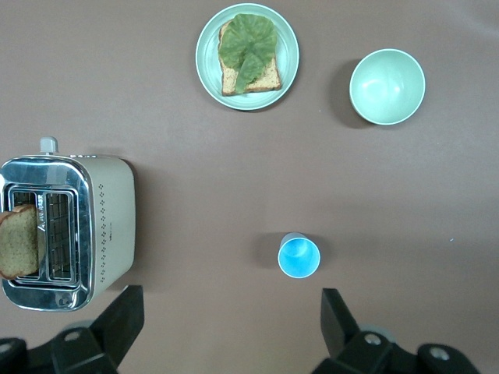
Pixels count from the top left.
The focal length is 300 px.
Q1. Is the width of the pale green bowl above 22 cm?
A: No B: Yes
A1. A

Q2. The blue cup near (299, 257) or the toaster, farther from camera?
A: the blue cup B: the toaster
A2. A

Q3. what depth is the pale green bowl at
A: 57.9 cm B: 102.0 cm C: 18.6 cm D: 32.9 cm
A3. A

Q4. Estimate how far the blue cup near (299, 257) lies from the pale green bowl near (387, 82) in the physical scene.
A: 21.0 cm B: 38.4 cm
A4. B

